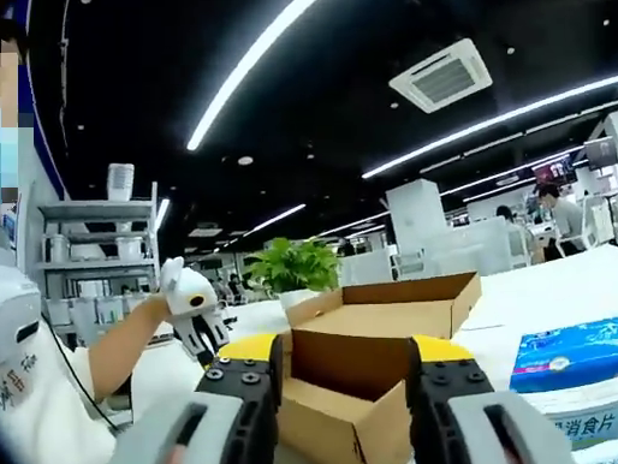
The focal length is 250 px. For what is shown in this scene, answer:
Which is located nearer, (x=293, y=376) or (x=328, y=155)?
(x=293, y=376)

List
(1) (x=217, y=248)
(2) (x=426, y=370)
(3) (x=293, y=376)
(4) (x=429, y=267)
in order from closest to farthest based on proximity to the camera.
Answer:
(2) (x=426, y=370) < (3) (x=293, y=376) < (4) (x=429, y=267) < (1) (x=217, y=248)

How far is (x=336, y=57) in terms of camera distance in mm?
1924

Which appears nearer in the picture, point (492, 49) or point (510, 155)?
point (492, 49)

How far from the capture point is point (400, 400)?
151mm

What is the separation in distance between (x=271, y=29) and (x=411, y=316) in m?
1.963

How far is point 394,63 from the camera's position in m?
1.985

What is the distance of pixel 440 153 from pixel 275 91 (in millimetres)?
3194

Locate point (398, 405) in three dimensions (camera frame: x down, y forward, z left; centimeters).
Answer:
(13.1, 14.8, -6.2)

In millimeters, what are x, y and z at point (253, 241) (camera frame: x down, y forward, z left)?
(205, 5585, 1252)

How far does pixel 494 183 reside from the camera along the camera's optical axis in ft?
13.474

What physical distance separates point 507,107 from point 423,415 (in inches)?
158.69

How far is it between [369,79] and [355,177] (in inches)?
94.12

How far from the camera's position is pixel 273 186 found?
4474mm

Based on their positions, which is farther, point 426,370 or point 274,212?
point 274,212

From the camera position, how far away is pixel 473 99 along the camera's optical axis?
2.371 meters

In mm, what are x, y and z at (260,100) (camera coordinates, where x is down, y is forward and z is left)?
(-1389, 2410, 549)

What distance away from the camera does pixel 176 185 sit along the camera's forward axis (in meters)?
3.747

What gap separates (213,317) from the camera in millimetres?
356

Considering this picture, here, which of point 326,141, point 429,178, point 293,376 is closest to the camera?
point 293,376

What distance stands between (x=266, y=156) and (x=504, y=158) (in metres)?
4.743

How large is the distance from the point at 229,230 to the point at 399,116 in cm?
409.9

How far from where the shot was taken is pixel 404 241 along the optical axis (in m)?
5.117
